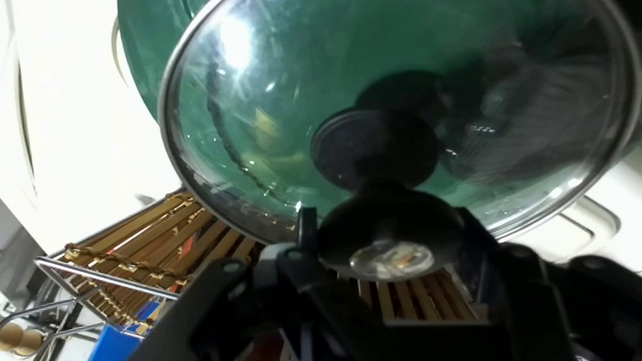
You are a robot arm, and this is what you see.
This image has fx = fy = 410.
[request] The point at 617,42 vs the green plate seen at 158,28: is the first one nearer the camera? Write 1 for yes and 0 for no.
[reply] 1
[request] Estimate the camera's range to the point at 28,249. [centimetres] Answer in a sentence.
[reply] The camera is separated from the point at 28,249 by 158.4 centimetres.
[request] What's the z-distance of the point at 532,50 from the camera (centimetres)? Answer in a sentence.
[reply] From the lens, the point at 532,50 is about 14.5 centimetres away.
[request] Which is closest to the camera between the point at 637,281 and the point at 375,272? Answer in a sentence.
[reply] Measured from the camera, the closer of the point at 637,281 and the point at 375,272 is the point at 637,281.
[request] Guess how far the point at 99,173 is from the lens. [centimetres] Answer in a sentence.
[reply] Relative to the camera, the point at 99,173 sits at a depth of 39.0 centimetres.
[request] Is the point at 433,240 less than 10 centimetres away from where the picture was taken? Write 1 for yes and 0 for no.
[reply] 0
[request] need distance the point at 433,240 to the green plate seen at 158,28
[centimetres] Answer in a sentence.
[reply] The green plate seen at 158,28 lies at a distance from the point at 433,240 of about 14.5 centimetres.
